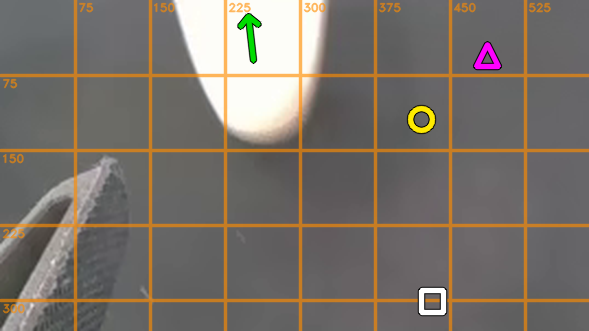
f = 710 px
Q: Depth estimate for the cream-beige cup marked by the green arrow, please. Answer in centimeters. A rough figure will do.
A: around 35 cm
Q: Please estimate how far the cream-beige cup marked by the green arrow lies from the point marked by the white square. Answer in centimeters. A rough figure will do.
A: around 17 cm
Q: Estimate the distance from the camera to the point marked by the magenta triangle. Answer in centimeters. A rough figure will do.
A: around 46 cm
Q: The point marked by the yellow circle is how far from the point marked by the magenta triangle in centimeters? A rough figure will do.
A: around 7 cm
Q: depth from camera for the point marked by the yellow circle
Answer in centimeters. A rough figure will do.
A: around 43 cm
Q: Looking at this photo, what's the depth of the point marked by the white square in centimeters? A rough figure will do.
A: around 35 cm
